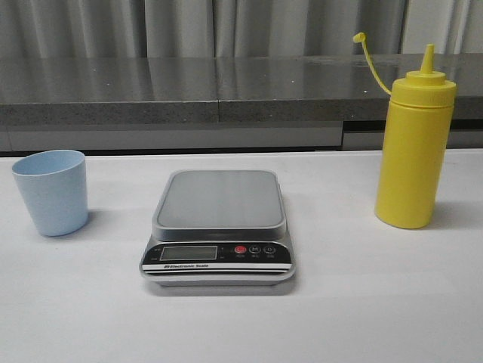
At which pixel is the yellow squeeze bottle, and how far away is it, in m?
(416, 128), 0.389 m
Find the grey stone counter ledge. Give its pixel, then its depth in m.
(281, 88), 1.291 m
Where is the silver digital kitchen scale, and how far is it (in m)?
(210, 228), 0.378 m
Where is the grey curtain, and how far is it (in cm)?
(30, 29), 125.7 cm
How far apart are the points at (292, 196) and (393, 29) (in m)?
0.926
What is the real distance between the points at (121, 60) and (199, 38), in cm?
30.8
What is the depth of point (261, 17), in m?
1.191
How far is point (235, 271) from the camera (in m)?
0.337
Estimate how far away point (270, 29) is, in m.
1.229
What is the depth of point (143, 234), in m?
0.430
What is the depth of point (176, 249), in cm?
37.3
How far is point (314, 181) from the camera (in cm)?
55.2
